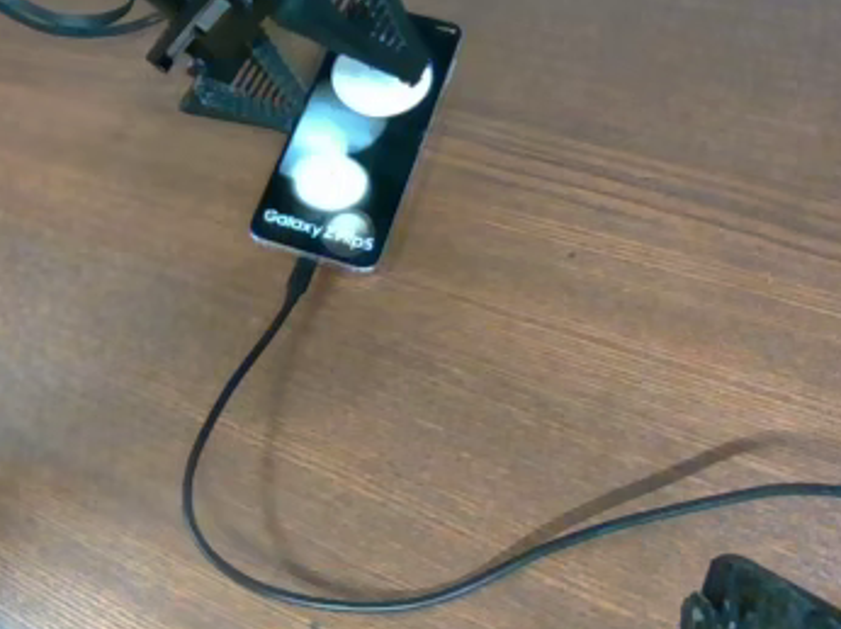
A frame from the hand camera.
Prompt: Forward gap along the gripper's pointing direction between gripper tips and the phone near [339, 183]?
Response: ~0.341 metres.

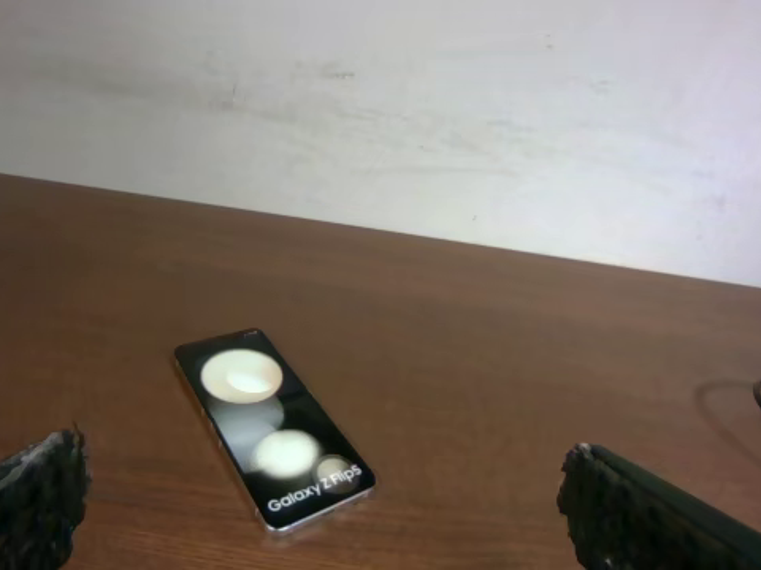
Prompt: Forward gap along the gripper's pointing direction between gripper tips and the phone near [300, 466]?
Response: ~0.155 metres.

